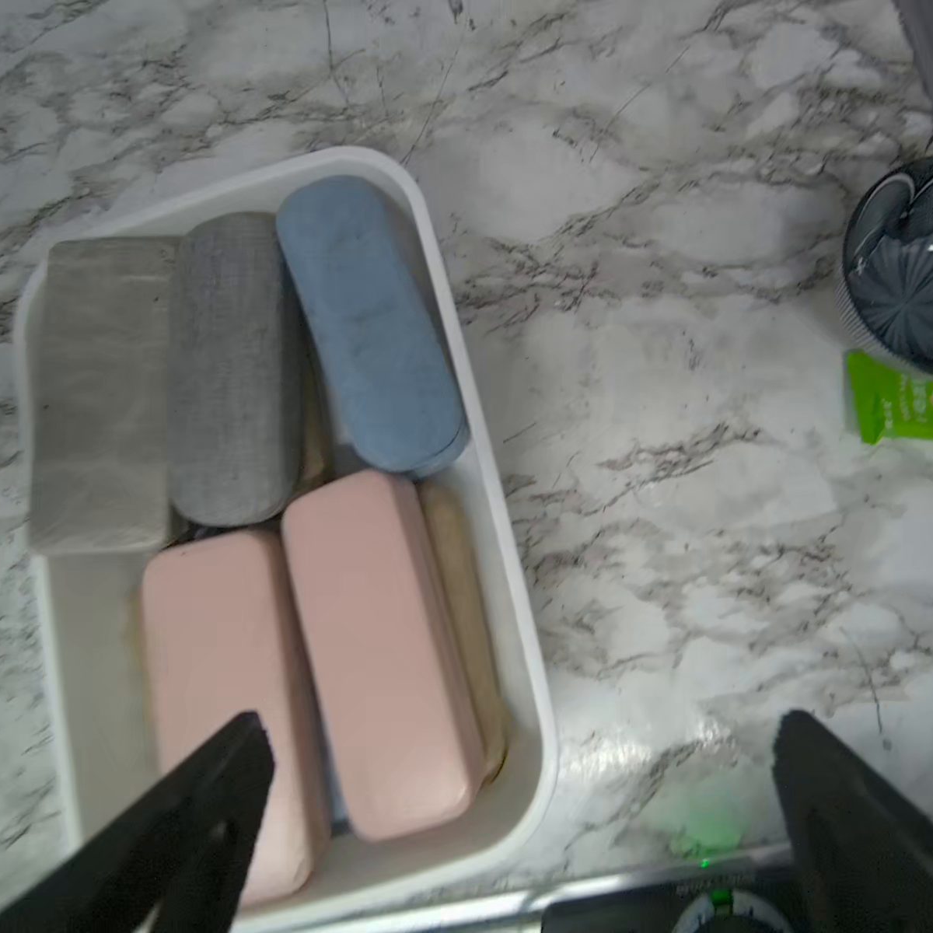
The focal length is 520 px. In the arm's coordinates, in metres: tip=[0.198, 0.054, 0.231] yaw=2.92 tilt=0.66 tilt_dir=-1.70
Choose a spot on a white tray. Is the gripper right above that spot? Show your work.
White tray: pixel (366, 876)
Going straight down, the gripper lands at: (553, 623)
Error right in the picture ~ -0.086 m
Error up in the picture ~ -0.102 m
Picture right, in the arm's axes = (cos(yaw), sin(yaw)) = (cos(2.92), sin(2.92)) = (-0.976, 0.220)
Picture up, in the arm's axes = (-sin(yaw), cos(yaw)) = (-0.220, -0.976)
Move = error right * picture right + error up * picture up = -0.086 * (-0.976, 0.220) + (-0.102) * (-0.220, -0.976) = (0.106, 0.081) m
New position = tip + move = (0.198, 0.054) + (0.106, 0.081) = (0.304, 0.135) m
Length of the move = sqrt(0.106**2 + 0.081**2) = 0.133 m
Lined up (within 0.02 m)? 0.133 >= 0.02, so no
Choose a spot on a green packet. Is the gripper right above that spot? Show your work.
Green packet: pixel (900, 410)
Going straight down, the gripper lands at: (553, 623)
Error right in the picture ~ 0.202 m
Error up in the picture ~ 0.117 m
Picture right, in the arm's axes = (cos(yaw), sin(yaw)) = (cos(2.92), sin(2.92)) = (-0.976, 0.220)
Picture up, in the arm's axes = (-sin(yaw), cos(yaw)) = (-0.220, -0.976)
Move = error right * picture right + error up * picture up = 0.202 * (-0.976, 0.220) + 0.117 * (-0.220, -0.976) = (-0.223, -0.070) m
New position = tip + move = (0.198, 0.054) + (-0.223, -0.070) = (-0.025, -0.016) m
Length of the move = sqrt((-0.223)**2 + (-0.070)**2) = 0.234 m
Lined up (within 0.02 m)? 0.234 >= 0.02, so no
